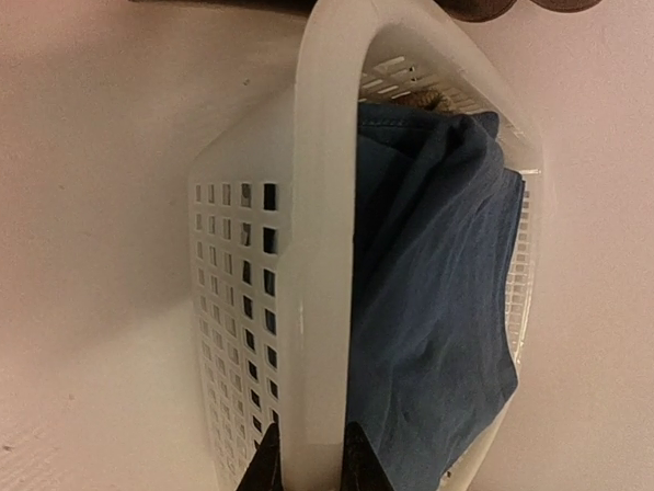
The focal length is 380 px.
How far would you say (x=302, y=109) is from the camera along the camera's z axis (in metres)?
0.07

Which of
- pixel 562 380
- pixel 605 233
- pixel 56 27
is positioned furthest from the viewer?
pixel 562 380

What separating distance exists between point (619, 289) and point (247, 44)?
40.5cm

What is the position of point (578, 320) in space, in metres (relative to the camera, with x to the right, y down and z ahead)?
(0.289, 0.085, 0.357)

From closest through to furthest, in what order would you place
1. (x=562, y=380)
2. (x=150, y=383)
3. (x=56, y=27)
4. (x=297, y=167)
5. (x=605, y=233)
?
(x=297, y=167)
(x=56, y=27)
(x=150, y=383)
(x=605, y=233)
(x=562, y=380)

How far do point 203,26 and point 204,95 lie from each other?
3.8 cm

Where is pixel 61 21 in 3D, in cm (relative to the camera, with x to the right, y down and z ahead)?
(-11.1, -9.5, 11.0)

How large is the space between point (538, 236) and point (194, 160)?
32.7 cm

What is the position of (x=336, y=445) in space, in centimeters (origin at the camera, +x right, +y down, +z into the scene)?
(0.2, 4.3, 7.3)

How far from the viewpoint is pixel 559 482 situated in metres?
0.47

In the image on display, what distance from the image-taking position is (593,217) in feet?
1.00

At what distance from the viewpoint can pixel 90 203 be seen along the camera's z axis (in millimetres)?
136

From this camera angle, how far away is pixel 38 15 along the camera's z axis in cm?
10.2

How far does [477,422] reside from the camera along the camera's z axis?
30.3 centimetres

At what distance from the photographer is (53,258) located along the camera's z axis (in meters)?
0.13

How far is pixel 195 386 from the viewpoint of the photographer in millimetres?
186

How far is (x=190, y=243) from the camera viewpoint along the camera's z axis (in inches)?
6.52

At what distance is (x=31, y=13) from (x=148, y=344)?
0.530ft

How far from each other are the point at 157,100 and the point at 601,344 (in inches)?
18.84

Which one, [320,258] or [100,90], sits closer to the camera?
[320,258]

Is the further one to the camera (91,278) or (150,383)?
(150,383)

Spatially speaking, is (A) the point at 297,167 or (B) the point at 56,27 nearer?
(A) the point at 297,167

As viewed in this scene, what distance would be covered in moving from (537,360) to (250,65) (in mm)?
462
